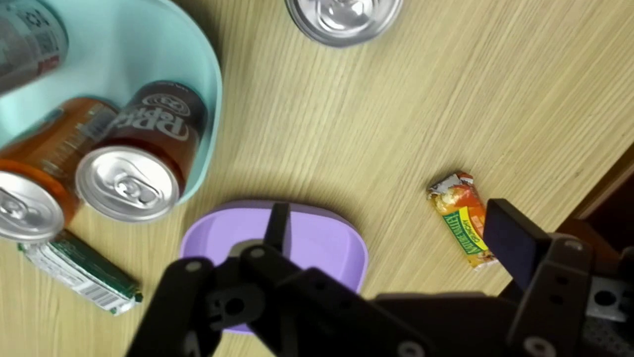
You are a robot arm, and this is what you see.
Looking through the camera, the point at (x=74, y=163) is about 23.3 cm away.
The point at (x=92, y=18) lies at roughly 26.3 cm from the camera.
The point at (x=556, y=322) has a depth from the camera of 7.9 cm.
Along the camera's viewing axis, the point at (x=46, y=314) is 44.2 cm out.
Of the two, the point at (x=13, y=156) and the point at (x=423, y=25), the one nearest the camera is the point at (x=13, y=156).
